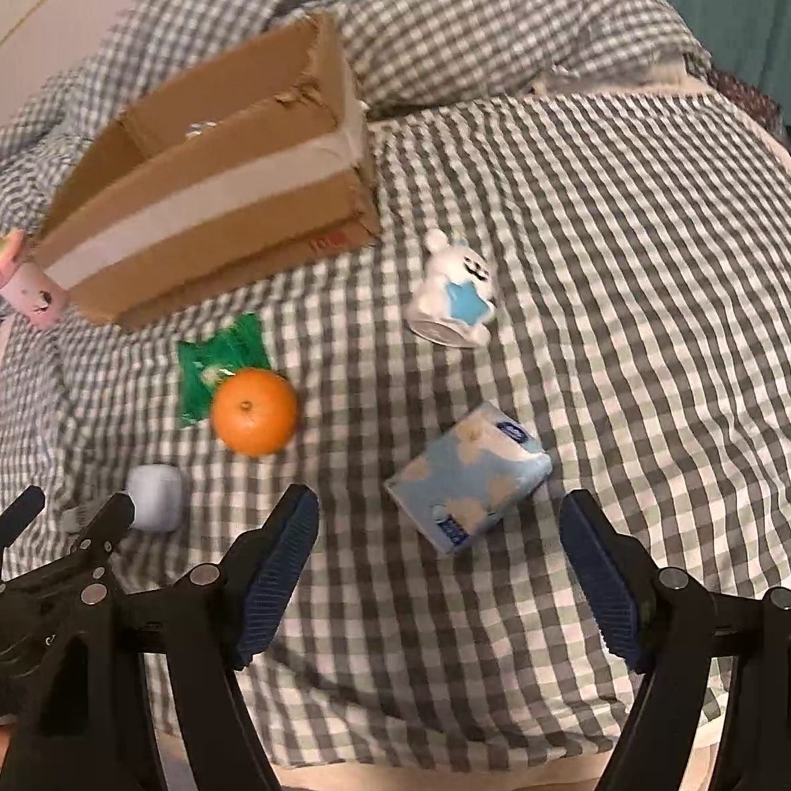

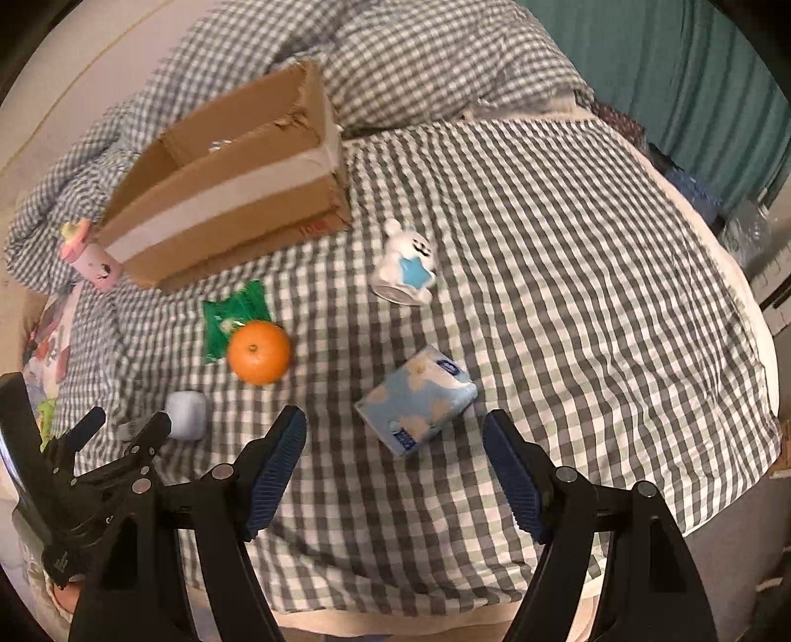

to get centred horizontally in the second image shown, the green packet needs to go right.
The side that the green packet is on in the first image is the left.
